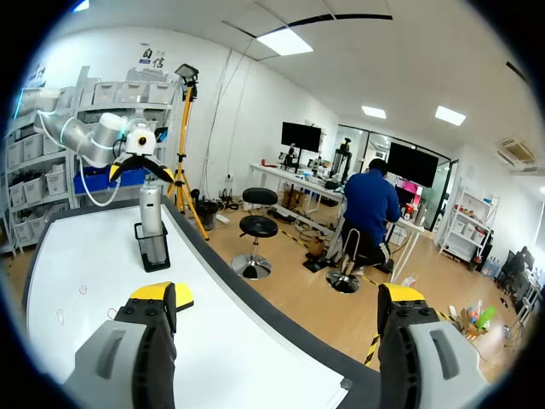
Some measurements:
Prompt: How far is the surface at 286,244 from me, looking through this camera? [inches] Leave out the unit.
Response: 84.5

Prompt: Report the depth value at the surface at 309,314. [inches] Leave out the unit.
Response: 46.9

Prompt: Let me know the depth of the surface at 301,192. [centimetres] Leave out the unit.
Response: 357.3

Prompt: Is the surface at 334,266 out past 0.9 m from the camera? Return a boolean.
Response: True

